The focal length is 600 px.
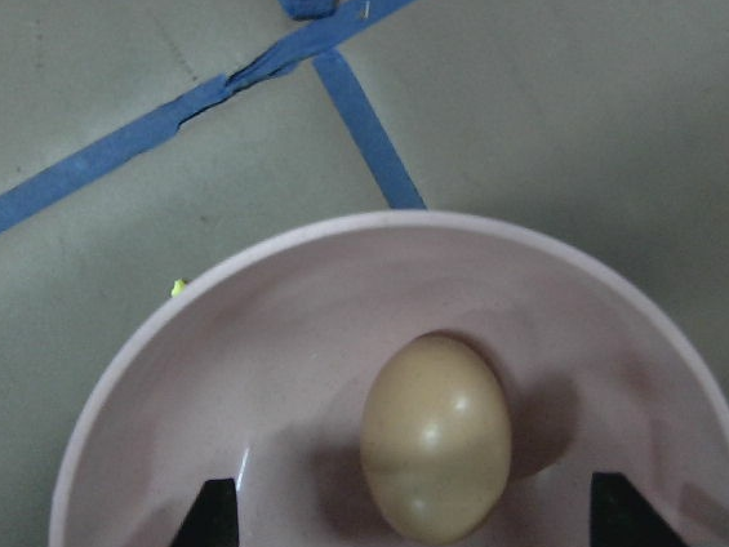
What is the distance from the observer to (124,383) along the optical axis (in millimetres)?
134

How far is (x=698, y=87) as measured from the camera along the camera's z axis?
0.611 ft

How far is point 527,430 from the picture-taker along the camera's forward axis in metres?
0.182

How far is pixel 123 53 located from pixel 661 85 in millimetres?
165

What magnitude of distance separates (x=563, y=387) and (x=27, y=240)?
16.7 cm

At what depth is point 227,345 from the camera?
165mm

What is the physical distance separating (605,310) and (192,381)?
11.1 cm

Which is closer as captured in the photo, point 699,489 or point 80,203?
point 699,489

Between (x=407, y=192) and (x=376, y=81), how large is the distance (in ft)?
0.115

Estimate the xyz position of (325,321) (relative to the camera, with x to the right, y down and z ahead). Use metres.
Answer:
(-0.011, 0.014, 0.177)

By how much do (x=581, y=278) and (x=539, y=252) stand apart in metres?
0.014

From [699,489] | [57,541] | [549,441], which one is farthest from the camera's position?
[549,441]

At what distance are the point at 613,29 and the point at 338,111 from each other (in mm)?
89

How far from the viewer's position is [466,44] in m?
0.183

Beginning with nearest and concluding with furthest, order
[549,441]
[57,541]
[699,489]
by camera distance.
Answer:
[57,541]
[699,489]
[549,441]

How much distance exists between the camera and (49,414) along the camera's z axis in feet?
0.617

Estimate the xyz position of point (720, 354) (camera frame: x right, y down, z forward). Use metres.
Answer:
(0.116, 0.026, 0.194)

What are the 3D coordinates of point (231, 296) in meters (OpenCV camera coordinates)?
(-0.033, 0.006, 0.148)

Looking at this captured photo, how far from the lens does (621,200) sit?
0.618 ft

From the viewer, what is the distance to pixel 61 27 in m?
0.178

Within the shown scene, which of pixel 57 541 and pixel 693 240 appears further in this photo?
pixel 693 240

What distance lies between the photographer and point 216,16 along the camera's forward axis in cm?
18.0

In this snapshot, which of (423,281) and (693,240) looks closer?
(423,281)
